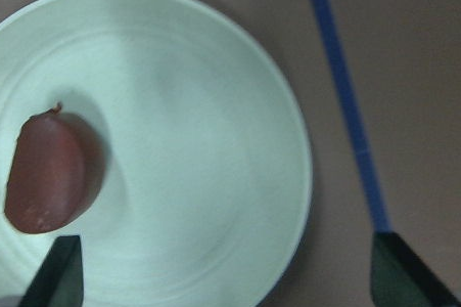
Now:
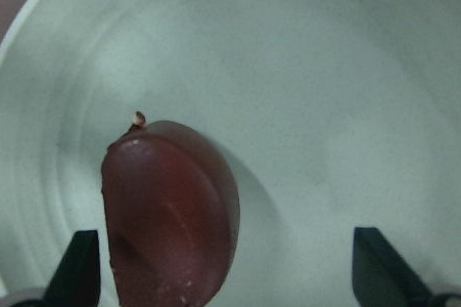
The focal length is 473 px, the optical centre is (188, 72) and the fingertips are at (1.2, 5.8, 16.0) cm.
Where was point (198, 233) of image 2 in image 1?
[62, 185]
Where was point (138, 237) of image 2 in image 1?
[27, 176]
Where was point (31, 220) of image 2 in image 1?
out of view
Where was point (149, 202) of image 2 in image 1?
[41, 157]
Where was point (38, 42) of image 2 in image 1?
[13, 37]
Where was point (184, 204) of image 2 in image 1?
[60, 166]
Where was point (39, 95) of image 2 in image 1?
[4, 69]
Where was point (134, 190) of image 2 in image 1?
[35, 148]
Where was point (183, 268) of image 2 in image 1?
[47, 202]
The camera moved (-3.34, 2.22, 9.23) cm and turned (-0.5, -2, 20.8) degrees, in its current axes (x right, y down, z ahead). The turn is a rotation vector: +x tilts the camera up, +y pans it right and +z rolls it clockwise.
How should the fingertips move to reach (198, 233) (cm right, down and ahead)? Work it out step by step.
In image 1: (62, 185)
Lens distortion: small
With the camera's turn undone = (62, 185) rotated by (0.5, 2, -20.8) degrees = (126, 214)
Parallax in x = 126 - 198 = -72 px
Pixels from centre = 126 - 188 = -62 px
Depth = (focal length * move right - pixels from centre * move ahead) / parallax = (473 * (-3.34) - (-62) * 9.23) / (-72) = (-1579.82 - (-572.26)) / (-72) = -1007.56 / (-72) = 14.0 cm
Right of the camera = (x - centre x) * depth / focal length = (198 - 188) * 14.0 / 473 = 0.3 cm
Down from the camera = (y - centre y) * depth / focal length = (233 - 72) * 14.0 / 473 = 4.8 cm
From the fingertips = (right, down, depth) - fingertips = (0.3, 4.8, 14.0) - (1.2, 5.8, 16.0) = (-0.9, -1.0, -2.0) cm
Would the fingertips close on that exact spot? maybe
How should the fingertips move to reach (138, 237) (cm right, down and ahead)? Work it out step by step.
In image 1: (27, 176)
Lens distortion: small
With the camera's turn undone = (27, 176) rotated by (0.5, 2, -20.8) degrees = (91, 218)
Parallax in x = 91 - 138 = -47 px
Pixels from centre = 91 - 188 = -97 px
Depth = (focal length * move right - pixels from centre * move ahead) / parallax = (473 * (-3.34) - (-97) * 9.23) / (-47) = (-1579.82 - (-895.31)) / (-47) = -684.51 / (-47) = 14.6 cm
Right of the camera = (x - centre x) * depth / focal length = (138 - 188) * 14.6 / 473 = -1.5 cm
Down from the camera = (y - centre y) * depth / focal length = (237 - 72) * 14.6 / 473 = 5.1 cm
From the fingertips = (right, down, depth) - fingertips = (-1.5, 5.1, 14.6) - (1.2, 5.8, 16.0) = (-2.7, -0.7, -1.4) cm
Would the fingertips close on that exact spot? maybe
